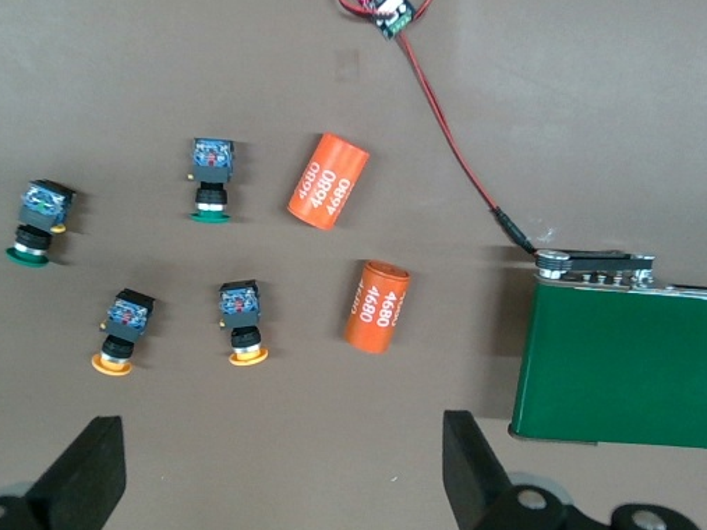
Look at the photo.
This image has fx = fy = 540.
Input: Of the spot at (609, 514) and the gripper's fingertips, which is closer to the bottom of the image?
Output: the spot at (609, 514)
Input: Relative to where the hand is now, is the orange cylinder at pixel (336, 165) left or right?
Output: right
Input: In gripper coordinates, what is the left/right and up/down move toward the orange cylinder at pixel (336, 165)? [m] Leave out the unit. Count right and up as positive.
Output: 0.024, 0.083
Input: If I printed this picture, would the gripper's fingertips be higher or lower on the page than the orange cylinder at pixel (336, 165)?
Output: lower
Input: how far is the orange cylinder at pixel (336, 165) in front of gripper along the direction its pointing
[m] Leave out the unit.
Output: 0.326
